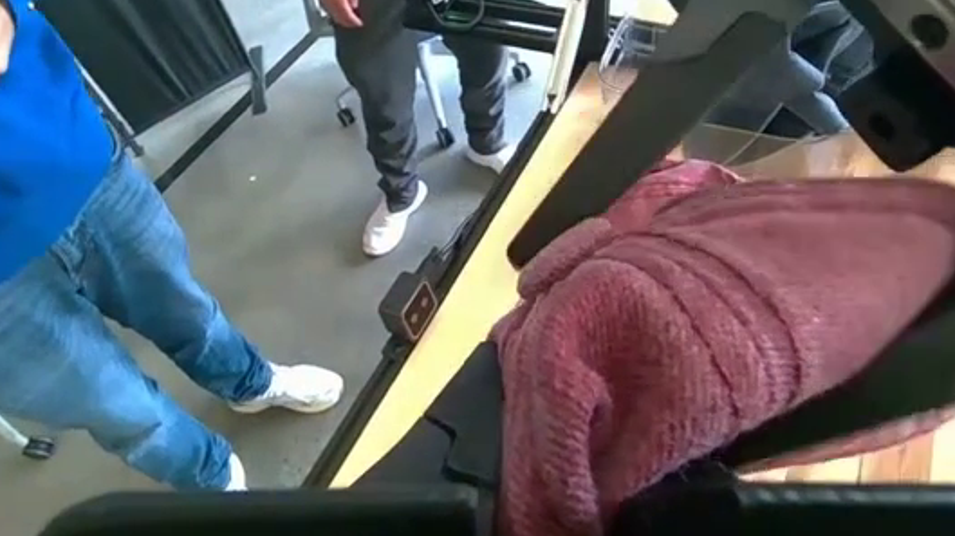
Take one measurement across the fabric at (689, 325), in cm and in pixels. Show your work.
Physical span: about 3.9 cm
Edges: (599, 216), (767, 419)
Apparent span = sqrt((767 - 599)^2 + (419 - 216)^2) = 264 px
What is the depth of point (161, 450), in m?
1.015
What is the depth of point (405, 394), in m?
0.517
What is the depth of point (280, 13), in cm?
264.2
